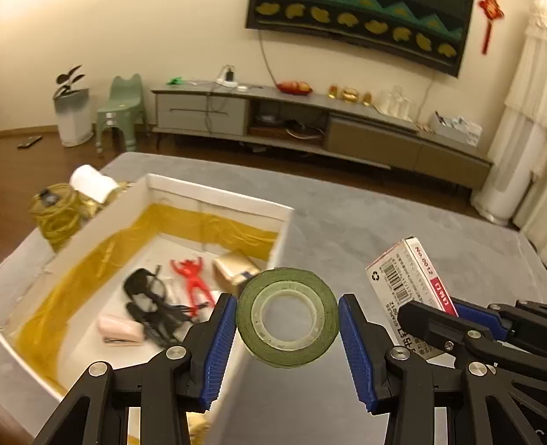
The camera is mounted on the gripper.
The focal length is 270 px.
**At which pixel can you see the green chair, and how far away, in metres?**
(x=121, y=109), 1.56 m

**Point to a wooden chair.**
No wooden chair visible.

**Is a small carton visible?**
Yes.

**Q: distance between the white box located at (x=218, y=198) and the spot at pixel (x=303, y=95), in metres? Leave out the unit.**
1.49

